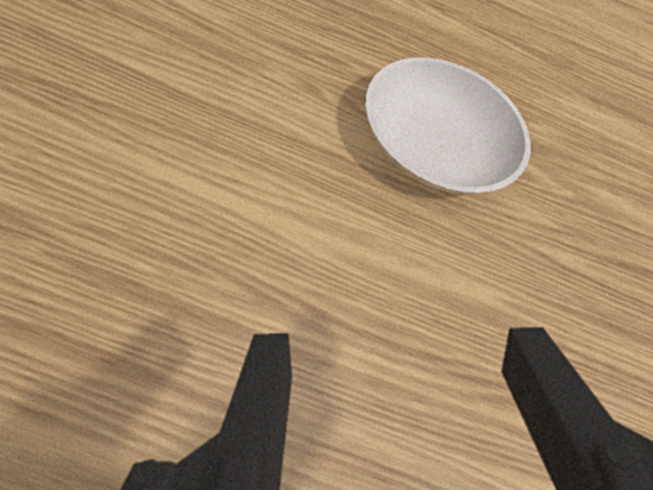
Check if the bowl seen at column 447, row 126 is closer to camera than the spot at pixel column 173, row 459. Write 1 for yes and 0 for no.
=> 0
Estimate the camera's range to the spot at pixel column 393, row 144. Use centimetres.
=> Around 23.9 centimetres.
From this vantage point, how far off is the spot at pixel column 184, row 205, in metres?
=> Roughly 0.203 metres from the viewpoint.
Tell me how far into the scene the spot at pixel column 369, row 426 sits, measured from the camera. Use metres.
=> The depth is 0.174 metres.
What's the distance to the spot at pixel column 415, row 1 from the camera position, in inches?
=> Depth: 12.3 inches.
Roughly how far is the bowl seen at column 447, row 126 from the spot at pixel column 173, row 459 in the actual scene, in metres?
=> Just about 0.205 metres.
